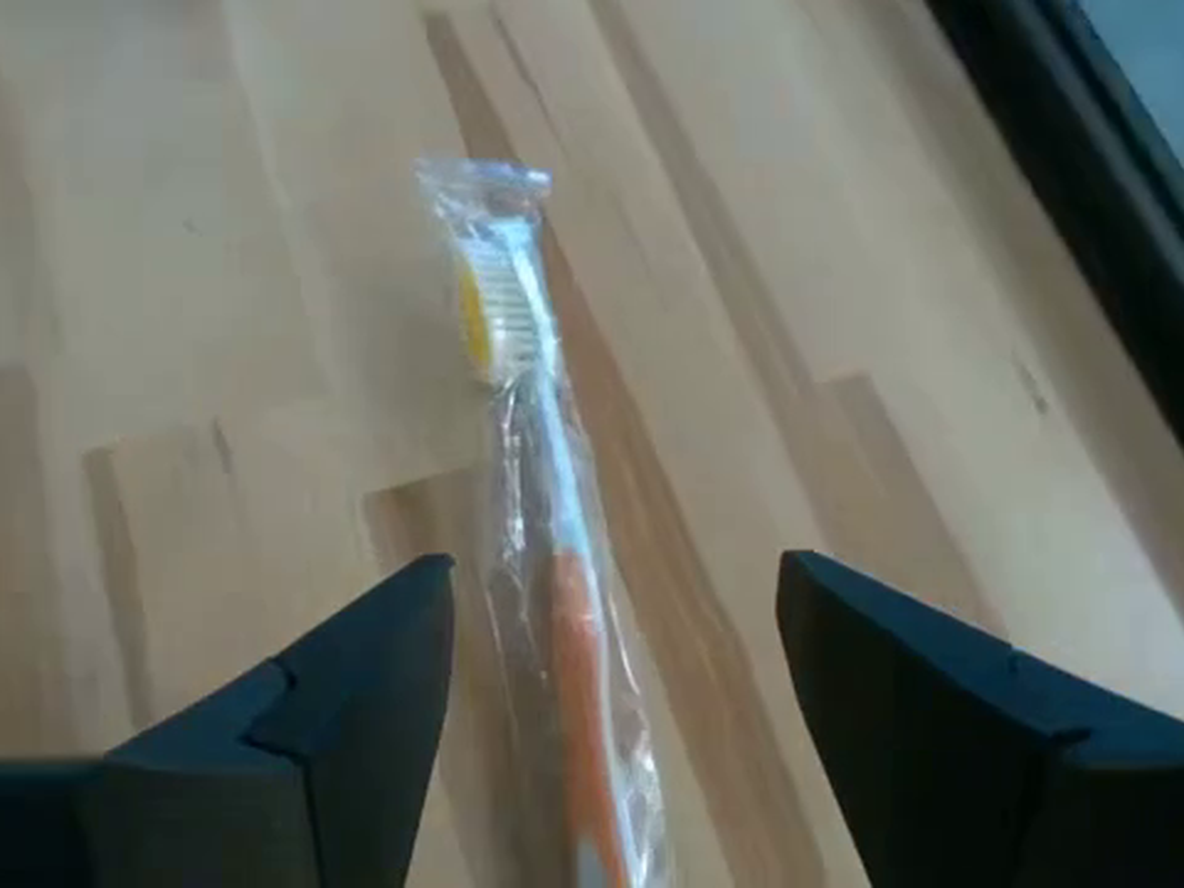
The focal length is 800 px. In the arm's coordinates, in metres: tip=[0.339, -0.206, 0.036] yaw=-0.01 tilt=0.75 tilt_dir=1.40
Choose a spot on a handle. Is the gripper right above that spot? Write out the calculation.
Handle: pixel (578, 620)
Where the gripper would land: (576, 625)
Gap right in the picture: about 0.000 m
Gap up in the picture: about 0.001 m
Picture right, in the arm's axes = (cos(yaw), sin(yaw)) = (cos(-0.01), sin(-0.01)) = (1.000, -0.010)
Picture up, in the arm's axes = (-sin(yaw), cos(yaw)) = (0.010, 1.000)
Move = gap right * picture right + gap up * picture up = 0.000 * (1.000, -0.010) + 0.001 * (0.010, 1.000) = (0.000, 0.001) m
Goal = tip + move = (0.339, -0.206) + (0.000, 0.001) = (0.339, -0.205) m
Distance to move = sqrt(0.000^2 + 0.001^2) = 0.001 m
Lined up (within 0.02 m)? 0.001 < 0.02, so yes
